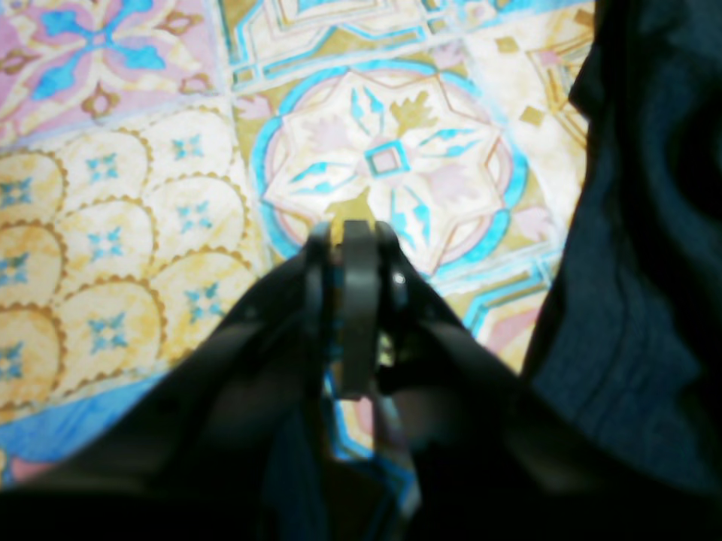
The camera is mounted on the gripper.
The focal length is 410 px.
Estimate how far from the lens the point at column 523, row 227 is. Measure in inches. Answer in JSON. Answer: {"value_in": 4.9}
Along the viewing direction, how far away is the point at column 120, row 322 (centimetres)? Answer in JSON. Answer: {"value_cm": 12.1}
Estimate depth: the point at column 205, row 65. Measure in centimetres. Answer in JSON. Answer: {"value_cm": 15.4}
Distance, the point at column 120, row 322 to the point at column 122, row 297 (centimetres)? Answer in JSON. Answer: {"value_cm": 0.8}
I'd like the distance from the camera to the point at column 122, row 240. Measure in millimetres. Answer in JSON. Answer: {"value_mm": 130}
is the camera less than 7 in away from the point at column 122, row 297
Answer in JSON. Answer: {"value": true}
